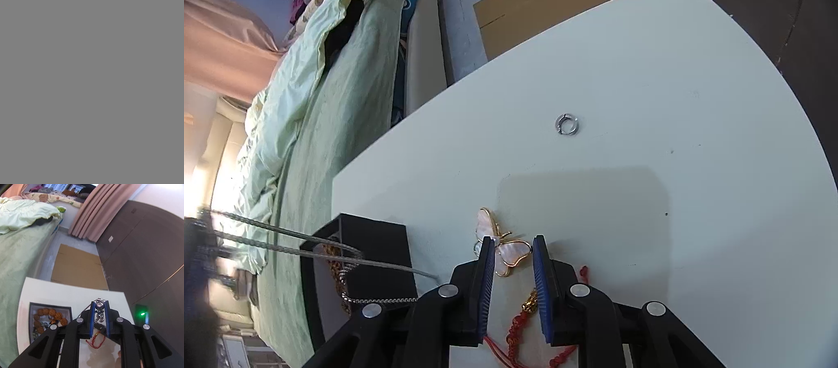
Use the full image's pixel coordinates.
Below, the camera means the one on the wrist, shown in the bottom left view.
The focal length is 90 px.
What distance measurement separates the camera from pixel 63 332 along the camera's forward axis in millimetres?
63

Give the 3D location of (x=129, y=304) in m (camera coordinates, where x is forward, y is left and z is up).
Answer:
(0.761, -0.359, -0.274)

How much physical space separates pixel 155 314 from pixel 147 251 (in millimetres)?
574

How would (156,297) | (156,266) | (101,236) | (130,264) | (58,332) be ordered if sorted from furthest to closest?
1. (101,236)
2. (130,264)
3. (156,266)
4. (156,297)
5. (58,332)

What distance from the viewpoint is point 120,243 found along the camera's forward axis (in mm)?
1064

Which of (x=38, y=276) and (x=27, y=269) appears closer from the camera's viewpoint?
(x=27, y=269)

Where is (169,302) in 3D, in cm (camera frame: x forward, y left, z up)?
(41.8, -55.8, -18.6)

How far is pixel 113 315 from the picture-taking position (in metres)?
0.083

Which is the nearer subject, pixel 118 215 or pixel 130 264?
pixel 130 264

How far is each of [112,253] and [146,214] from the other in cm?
74.5

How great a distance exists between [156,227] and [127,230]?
0.424m

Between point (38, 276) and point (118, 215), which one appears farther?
point (118, 215)

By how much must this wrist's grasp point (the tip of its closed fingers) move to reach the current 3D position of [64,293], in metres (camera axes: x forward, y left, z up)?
(0.151, 0.105, -0.015)

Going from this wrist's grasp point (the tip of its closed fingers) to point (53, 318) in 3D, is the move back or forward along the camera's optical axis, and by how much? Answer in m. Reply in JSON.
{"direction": "forward", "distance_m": 0.052}

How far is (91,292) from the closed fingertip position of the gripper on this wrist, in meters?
0.211

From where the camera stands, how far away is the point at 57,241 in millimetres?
1219

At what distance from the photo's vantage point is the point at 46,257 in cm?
92.1

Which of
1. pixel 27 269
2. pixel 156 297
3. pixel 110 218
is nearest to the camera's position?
pixel 27 269

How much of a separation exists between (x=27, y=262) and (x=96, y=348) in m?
0.395

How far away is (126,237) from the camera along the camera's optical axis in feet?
3.193

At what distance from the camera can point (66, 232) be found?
1476mm

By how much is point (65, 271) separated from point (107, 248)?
772mm

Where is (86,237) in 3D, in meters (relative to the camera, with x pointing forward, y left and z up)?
(1.713, 0.133, 0.824)

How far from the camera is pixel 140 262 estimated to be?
0.746m

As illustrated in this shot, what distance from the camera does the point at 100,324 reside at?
0.695 ft

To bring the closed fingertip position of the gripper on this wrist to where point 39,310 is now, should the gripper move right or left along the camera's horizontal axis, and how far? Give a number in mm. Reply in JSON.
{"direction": "left", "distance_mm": 142}

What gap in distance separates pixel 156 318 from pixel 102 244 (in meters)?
1.391
